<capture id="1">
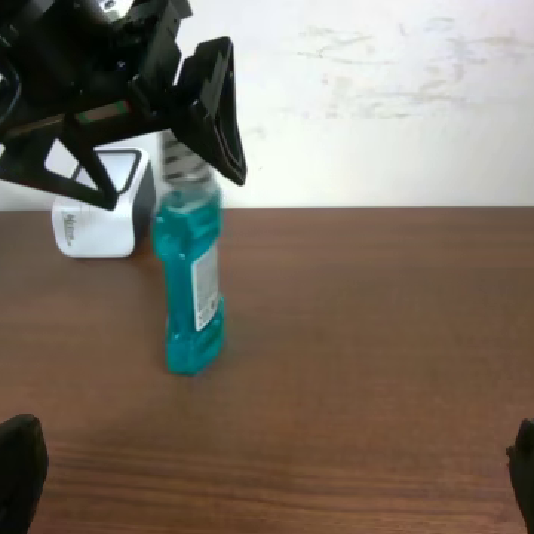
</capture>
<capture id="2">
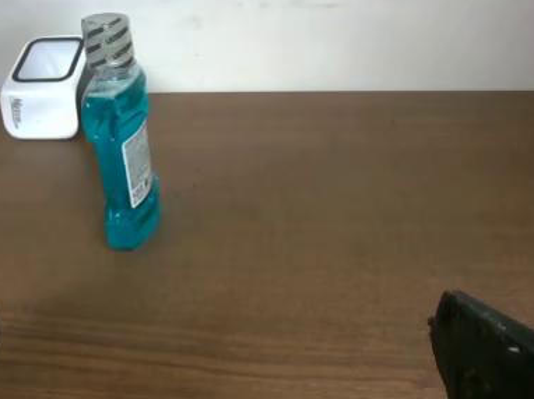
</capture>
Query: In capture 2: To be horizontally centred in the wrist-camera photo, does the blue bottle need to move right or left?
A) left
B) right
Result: B
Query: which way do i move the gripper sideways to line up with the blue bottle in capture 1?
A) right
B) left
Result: B
